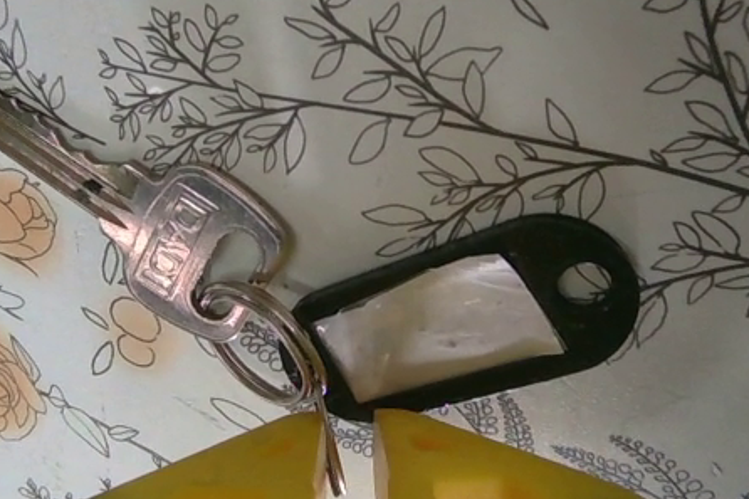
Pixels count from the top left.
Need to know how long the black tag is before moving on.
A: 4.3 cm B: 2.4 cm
A
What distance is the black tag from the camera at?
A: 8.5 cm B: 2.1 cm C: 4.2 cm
A
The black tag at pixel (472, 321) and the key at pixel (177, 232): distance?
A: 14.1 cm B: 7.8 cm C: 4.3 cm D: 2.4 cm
C
